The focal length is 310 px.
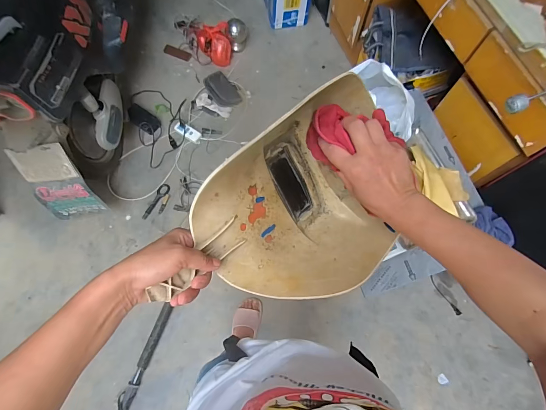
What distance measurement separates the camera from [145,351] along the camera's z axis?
1293mm

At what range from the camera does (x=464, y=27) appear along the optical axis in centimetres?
93.6

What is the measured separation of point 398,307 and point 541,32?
1.084 m

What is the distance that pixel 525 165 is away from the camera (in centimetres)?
91.8

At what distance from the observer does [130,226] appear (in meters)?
1.498

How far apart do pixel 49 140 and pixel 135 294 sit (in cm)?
109.0

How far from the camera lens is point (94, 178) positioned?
147.9cm

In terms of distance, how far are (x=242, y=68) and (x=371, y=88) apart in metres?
0.993

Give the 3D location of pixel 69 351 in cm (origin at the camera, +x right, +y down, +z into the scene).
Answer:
(-19.6, 14.1, 30.5)

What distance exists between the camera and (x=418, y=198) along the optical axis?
1.220 feet

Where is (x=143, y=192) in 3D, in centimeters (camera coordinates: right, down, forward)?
(-64.5, -6.2, 156.9)

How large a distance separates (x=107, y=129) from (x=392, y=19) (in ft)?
4.408

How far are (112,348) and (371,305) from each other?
43.88 inches

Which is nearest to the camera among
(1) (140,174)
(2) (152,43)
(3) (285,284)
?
(3) (285,284)

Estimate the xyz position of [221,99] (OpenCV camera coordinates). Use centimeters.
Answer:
(-27.8, -58.1, 171.7)

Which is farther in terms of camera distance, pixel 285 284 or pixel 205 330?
pixel 205 330

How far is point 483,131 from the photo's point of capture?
1031 mm

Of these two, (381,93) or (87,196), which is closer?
(381,93)

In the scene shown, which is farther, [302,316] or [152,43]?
[152,43]

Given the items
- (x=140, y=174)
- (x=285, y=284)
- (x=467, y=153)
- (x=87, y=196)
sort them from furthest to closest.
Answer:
(x=140, y=174) → (x=87, y=196) → (x=467, y=153) → (x=285, y=284)

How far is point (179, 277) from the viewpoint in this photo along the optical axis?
0.376m

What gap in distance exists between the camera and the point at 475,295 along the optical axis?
32.6cm

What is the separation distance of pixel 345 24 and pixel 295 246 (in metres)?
1.642
